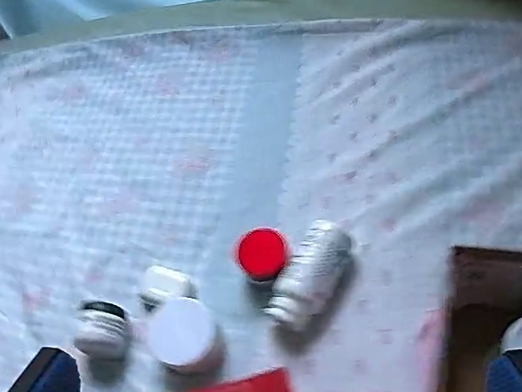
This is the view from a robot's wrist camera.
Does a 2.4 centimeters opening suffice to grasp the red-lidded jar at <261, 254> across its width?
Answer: Nope
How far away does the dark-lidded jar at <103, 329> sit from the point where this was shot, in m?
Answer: 0.45 meters
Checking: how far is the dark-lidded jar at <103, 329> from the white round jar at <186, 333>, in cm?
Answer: 9 centimeters
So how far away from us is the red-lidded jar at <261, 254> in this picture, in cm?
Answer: 47 centimeters
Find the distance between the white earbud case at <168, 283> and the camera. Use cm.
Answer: 50 centimeters
